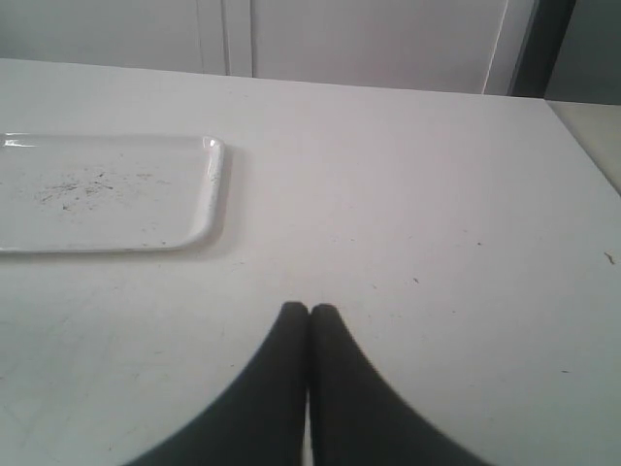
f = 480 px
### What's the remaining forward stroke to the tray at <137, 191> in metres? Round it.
0.33 meters

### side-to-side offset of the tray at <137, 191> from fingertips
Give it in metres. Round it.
Left 0.16 meters

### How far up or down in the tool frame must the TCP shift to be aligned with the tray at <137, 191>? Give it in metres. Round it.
Down 0.07 meters

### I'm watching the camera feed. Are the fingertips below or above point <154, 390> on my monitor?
Above

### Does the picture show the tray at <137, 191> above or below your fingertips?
Above

